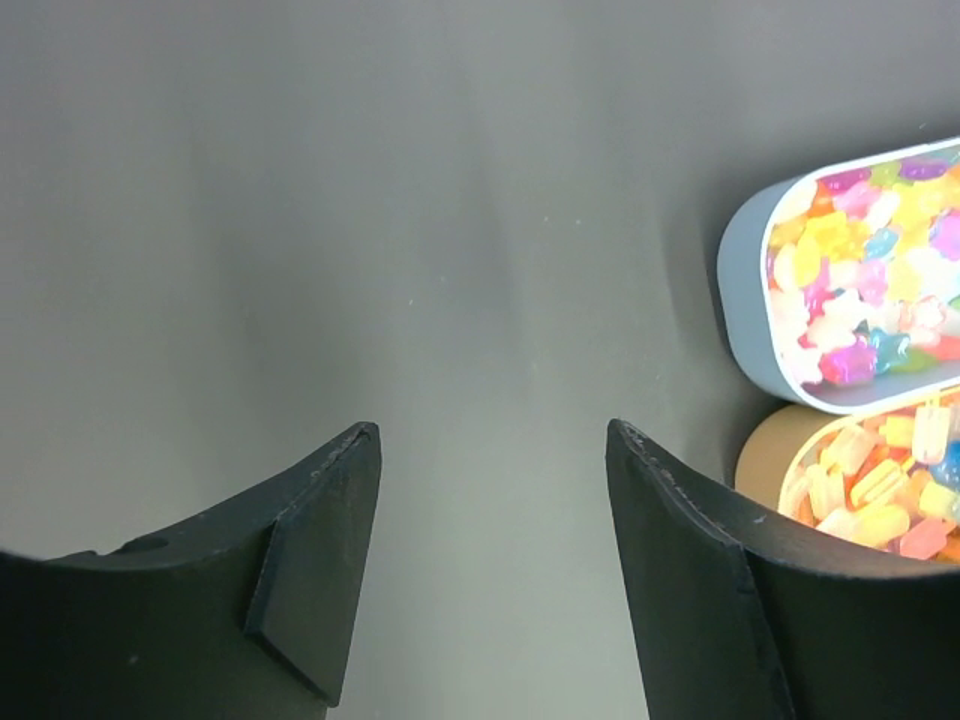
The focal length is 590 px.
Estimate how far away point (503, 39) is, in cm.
24.8
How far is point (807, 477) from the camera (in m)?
0.267
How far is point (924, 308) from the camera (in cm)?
27.2
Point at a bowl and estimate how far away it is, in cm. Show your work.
Location: (837, 261)
Edges: (838, 165), (838, 413)
Apparent span = 413 - 165 = 248 px
True span ≈ 10.5 cm
Depth = focal length · true span / apparent span = 590 · 10.5 / 248 = 25.0 cm
